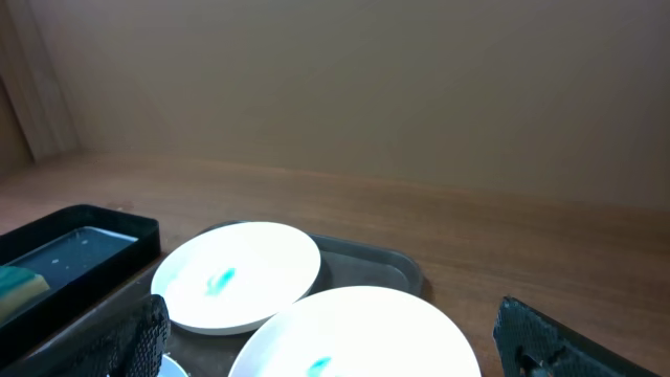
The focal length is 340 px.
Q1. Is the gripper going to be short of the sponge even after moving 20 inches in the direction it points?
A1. no

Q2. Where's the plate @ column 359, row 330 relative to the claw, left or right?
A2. right

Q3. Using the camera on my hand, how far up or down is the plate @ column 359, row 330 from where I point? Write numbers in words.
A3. seven inches down

